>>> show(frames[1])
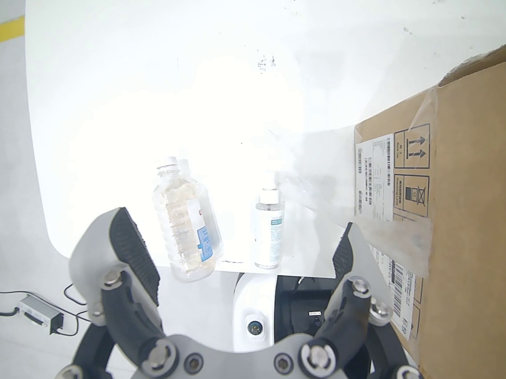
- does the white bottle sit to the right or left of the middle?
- left
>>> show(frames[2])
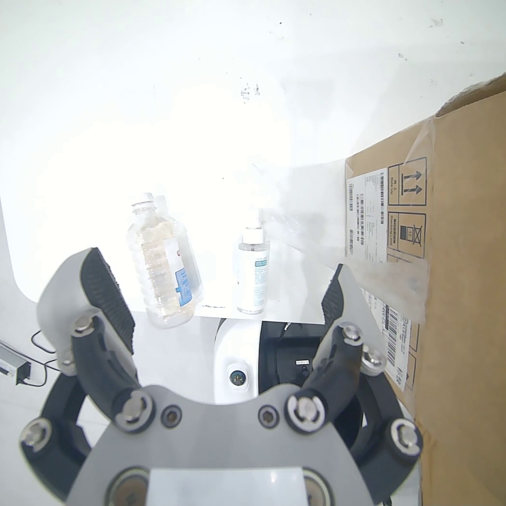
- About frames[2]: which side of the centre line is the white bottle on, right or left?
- left
